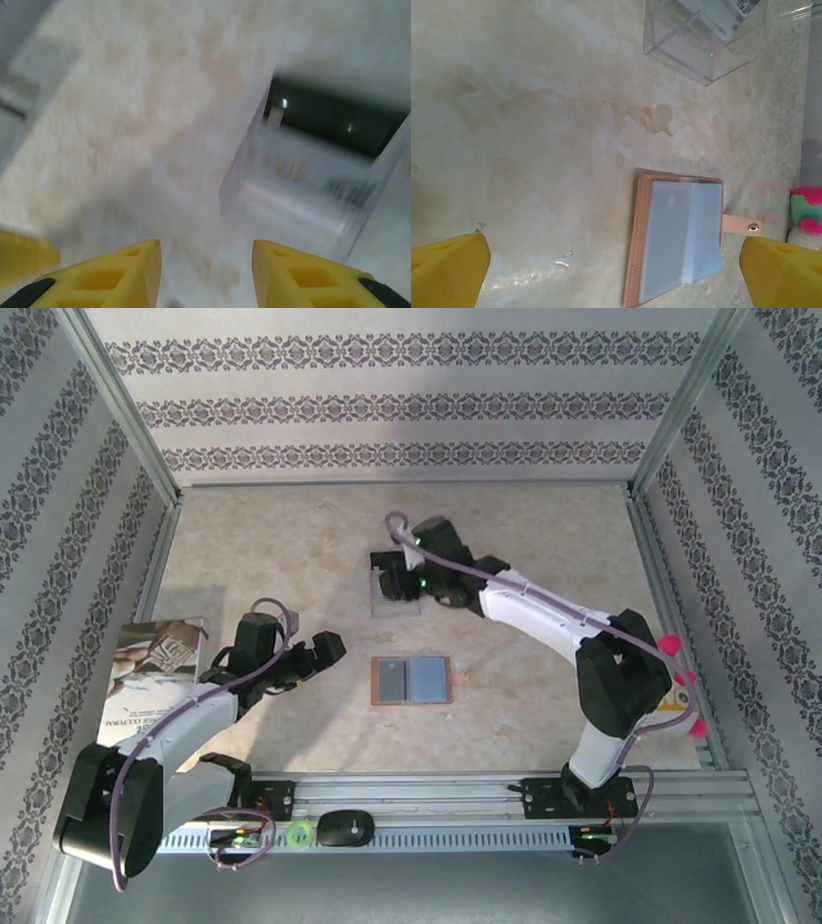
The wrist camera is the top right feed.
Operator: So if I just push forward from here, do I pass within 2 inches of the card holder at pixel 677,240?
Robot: no
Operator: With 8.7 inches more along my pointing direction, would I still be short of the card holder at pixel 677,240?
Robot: no
